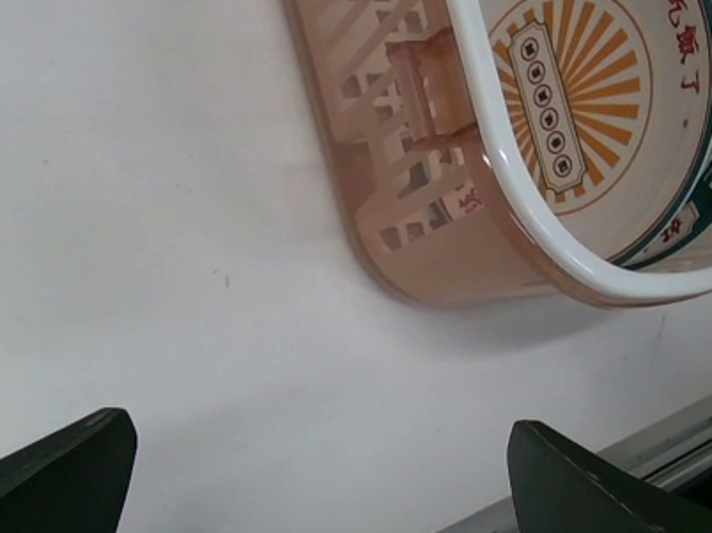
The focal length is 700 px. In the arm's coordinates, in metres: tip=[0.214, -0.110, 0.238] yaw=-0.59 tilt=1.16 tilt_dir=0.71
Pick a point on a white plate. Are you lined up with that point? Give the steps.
White plate: pixel (599, 7)
Going straight down, the gripper lands at: (92, 462)
Error right in the image: about 0.201 m
Error up in the image: about 0.231 m
Image right, in the arm's axes = (cos(yaw), sin(yaw)) = (cos(-0.59), sin(-0.59)) = (0.831, -0.556)
Image up, in the arm's axes = (-sin(yaw), cos(yaw)) = (0.556, 0.831)
Move = error right * image right + error up * image up = 0.201 * (0.831, -0.556) + 0.231 * (0.556, 0.831) = (0.295, 0.080) m
Goal = tip + move = (0.214, -0.110) + (0.295, 0.080) = (0.509, -0.030) m
Distance to move = sqrt(0.295^2 + 0.080^2) = 0.306 m
Lined up (within 0.02 m)? 0.306 >= 0.02, so no
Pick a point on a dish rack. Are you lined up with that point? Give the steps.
Dish rack: pixel (448, 220)
Going straight down, the gripper lands at: (92, 462)
Error right in the image: about 0.137 m
Error up in the image: about 0.117 m
Image right, in the arm's axes = (cos(yaw), sin(yaw)) = (cos(-0.59), sin(-0.59)) = (0.831, -0.556)
Image up, in the arm's axes = (-sin(yaw), cos(yaw)) = (0.556, 0.831)
Move = error right * image right + error up * image up = 0.137 * (0.831, -0.556) + 0.117 * (0.556, 0.831) = (0.179, 0.021) m
Goal = tip + move = (0.214, -0.110) + (0.179, 0.021) = (0.393, -0.089) m
Distance to move = sqrt(0.179^2 + 0.021^2) = 0.180 m
Lined up (within 0.02 m)? 0.180 >= 0.02, so no
